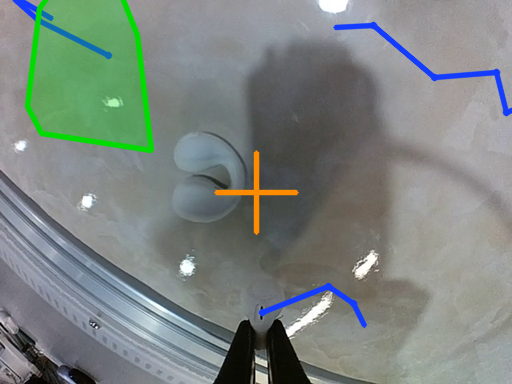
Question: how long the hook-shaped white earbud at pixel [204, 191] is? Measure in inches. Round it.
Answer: 1 inch

